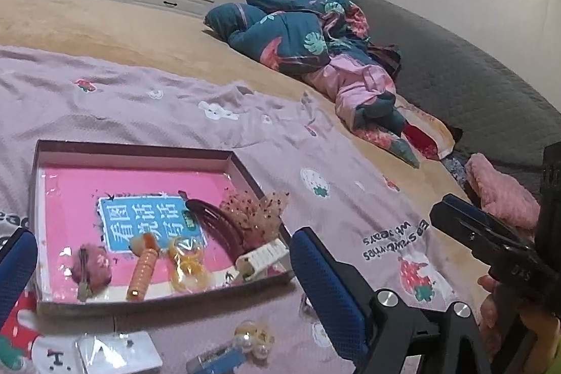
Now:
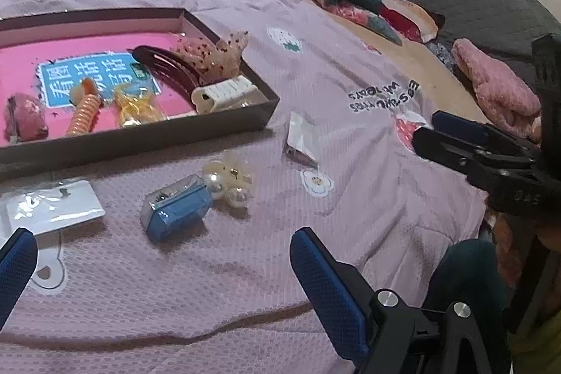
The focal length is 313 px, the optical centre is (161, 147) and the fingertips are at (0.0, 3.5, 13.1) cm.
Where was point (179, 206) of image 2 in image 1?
[221, 365]
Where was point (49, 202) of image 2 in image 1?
[117, 349]
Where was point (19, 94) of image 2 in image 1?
[91, 246]
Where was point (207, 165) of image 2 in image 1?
[242, 326]
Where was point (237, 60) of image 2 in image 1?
[277, 227]
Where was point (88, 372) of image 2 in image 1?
out of view
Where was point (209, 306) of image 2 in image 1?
out of view
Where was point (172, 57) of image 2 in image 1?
[221, 214]
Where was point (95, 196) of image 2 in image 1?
[155, 349]
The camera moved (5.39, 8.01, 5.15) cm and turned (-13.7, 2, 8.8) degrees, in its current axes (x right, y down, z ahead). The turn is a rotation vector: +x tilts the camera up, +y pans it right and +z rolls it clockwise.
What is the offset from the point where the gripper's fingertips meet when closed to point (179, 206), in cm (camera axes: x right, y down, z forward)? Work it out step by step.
Same point in image 1: (221, 365)
Lens distortion: too large to triangulate
Estimated depth ~ 20.0 cm
Right of the camera = (x - centre x) * depth / focal length = (179 - 161) * 20.0 / 313 = 1.2 cm
Down from the camera = (y - centre y) * depth / focal length = (206 - 147) * 20.0 / 313 = 3.8 cm
Offset = (right, down, depth) - fingertips = (1.2, 3.8, 20.0) - (0.0, 3.5, 13.1) = (1.2, 0.3, 6.9) cm
Is that point where the fingertips would close? no
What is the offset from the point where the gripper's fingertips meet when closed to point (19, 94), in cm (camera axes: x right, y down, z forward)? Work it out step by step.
Same point in image 1: (91, 246)
Lens distortion: too large to triangulate
Estimated depth ~ 24.3 cm
Right of the camera ~ -12.0 cm
Down from the camera ~ -4.4 cm
Offset = (right, down, depth) - fingertips = (-12.0, -4.4, 24.3) - (0.0, 3.5, 13.1) = (-12.0, -7.9, 11.2) cm
Is that point where the fingertips would close? no
